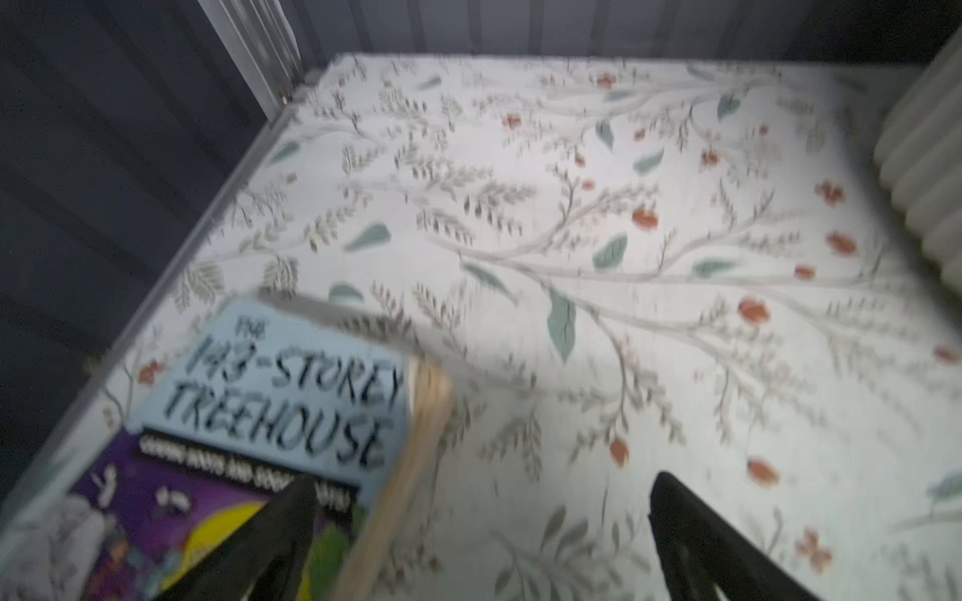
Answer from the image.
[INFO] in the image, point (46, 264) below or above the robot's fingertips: above
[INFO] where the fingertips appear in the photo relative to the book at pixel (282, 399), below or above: below
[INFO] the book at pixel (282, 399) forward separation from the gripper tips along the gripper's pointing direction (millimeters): 48
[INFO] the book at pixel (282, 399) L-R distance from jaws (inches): 3.2 left
